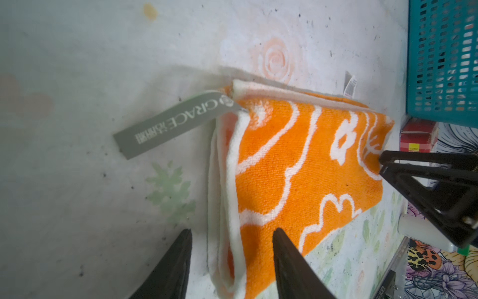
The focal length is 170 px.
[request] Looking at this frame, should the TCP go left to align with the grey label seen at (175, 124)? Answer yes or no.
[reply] Yes
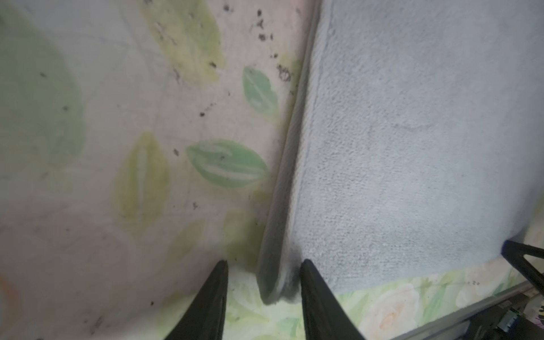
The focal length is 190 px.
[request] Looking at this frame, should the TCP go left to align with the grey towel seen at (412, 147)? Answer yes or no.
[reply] No
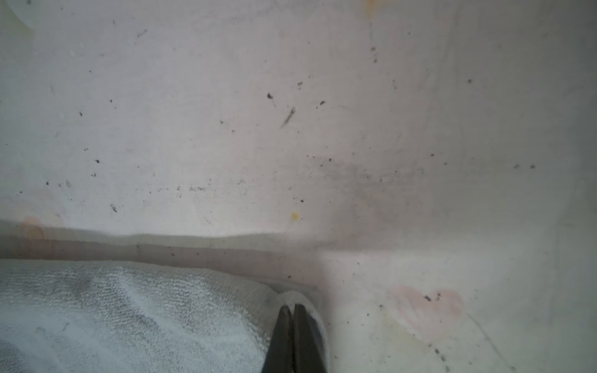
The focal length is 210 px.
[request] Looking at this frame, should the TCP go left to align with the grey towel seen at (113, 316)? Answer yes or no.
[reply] Yes
